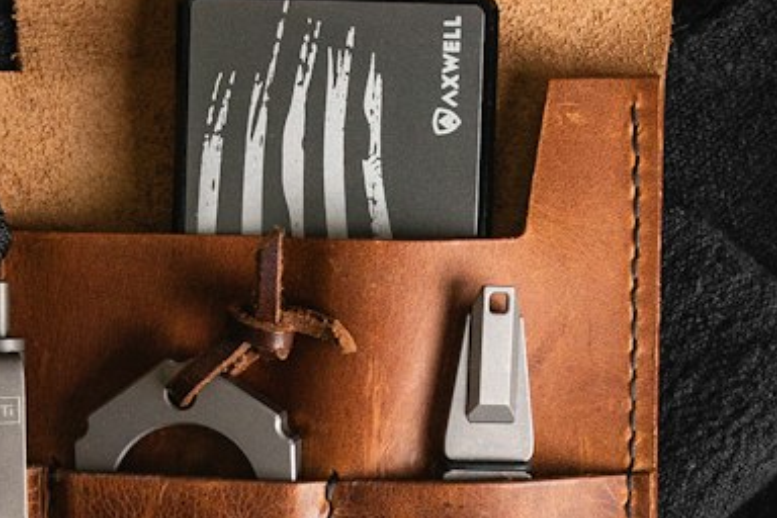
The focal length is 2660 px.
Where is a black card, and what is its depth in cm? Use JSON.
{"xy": [336, 112], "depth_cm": 45.3}
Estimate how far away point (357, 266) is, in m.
0.437
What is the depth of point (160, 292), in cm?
44.6
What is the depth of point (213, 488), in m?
0.438
